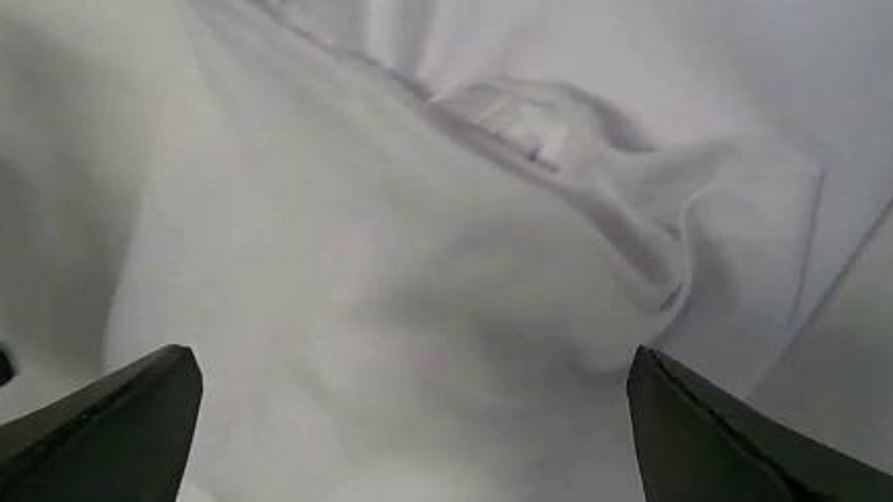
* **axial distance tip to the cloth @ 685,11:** 8.1 cm.
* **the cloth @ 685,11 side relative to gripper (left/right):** Right.
